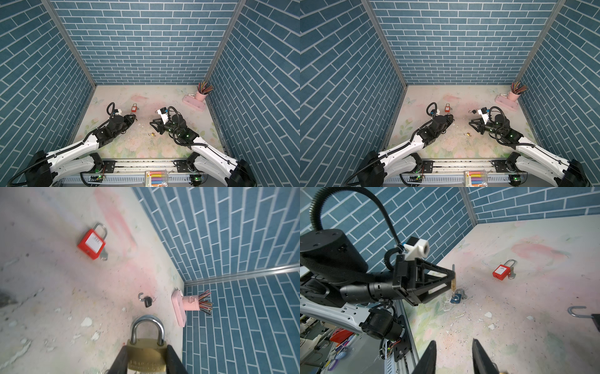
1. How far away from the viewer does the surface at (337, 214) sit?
45 cm.
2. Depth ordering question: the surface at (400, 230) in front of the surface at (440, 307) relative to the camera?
No.
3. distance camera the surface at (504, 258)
42 cm.
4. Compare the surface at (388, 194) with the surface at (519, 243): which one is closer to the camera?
The surface at (519, 243).
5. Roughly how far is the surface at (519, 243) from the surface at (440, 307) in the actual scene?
40 cm.
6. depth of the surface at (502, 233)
53 cm.
